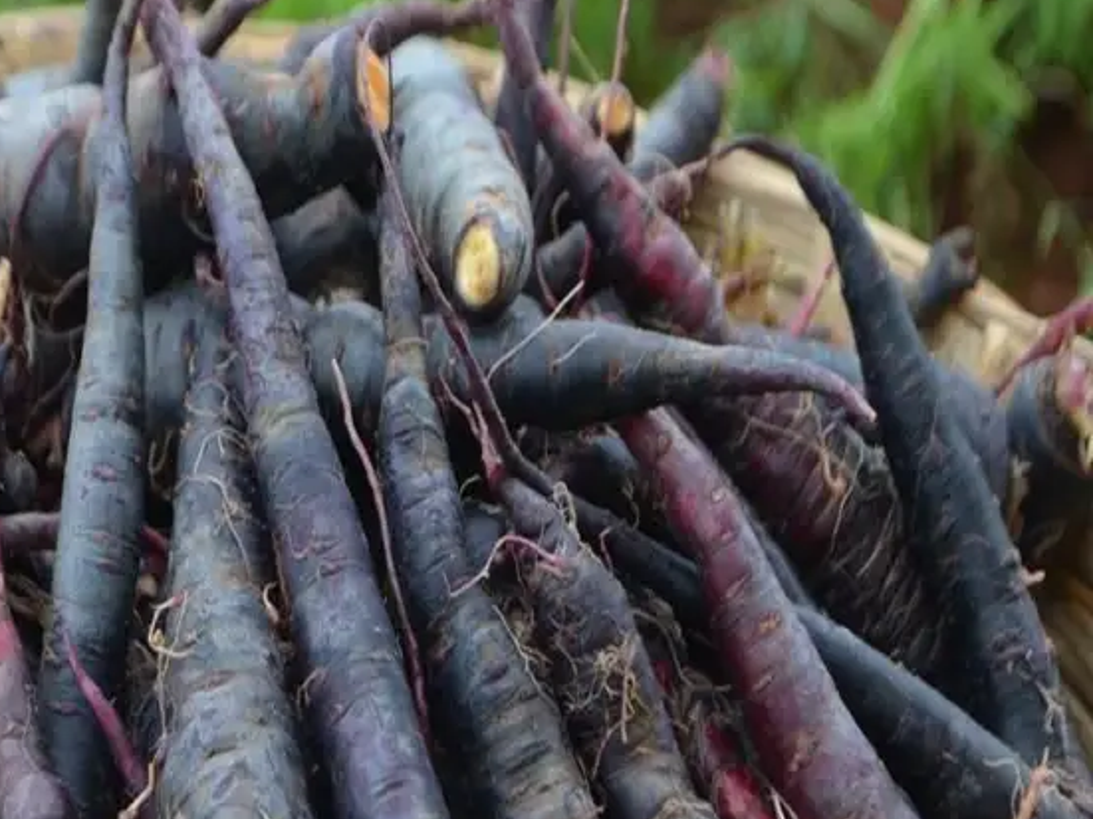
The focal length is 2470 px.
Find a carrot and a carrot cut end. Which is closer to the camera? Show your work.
Carrot: pixel (362, 732), depth ≈ 47.8 cm
Carrot cut end: pixel (477, 266), depth ≈ 53.5 cm
Compare the depths: 47.8 < 53.5
Answer: carrot
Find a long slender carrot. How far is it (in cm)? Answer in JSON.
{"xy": [859, 806], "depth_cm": 50.6}
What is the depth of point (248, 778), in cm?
46.5
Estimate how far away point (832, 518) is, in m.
0.56
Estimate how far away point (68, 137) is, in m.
0.59
